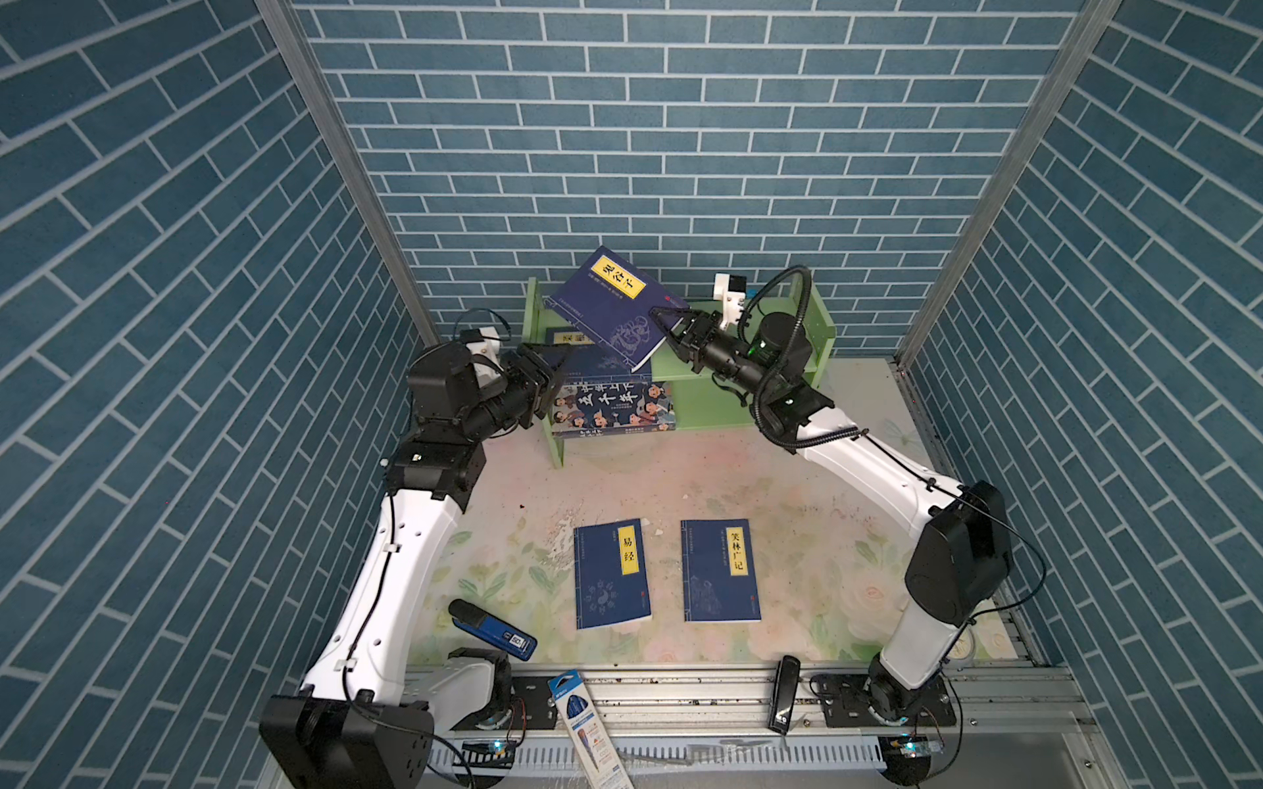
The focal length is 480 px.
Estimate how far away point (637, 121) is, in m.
0.852
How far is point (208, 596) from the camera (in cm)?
61.3
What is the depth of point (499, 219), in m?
0.992
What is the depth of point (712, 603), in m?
0.843
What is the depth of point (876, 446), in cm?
55.1
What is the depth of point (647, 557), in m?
0.903
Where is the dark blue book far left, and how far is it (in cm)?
(587, 538), 92.8 cm
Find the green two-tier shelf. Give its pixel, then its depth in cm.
(557, 450), 97.9 cm
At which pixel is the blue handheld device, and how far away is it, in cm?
(477, 621), 79.3 cm
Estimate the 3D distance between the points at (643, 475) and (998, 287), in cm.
79.8
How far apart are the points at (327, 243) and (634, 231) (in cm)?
56.2
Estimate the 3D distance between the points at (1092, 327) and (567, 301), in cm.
80.1
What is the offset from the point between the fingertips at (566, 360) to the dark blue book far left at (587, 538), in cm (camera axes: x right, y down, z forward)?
-0.3, 32.2, 22.8
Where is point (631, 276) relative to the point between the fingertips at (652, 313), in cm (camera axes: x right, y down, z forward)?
-3.2, -6.1, 2.6
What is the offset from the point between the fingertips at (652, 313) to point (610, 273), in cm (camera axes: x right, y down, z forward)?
-6.5, -6.9, 3.7
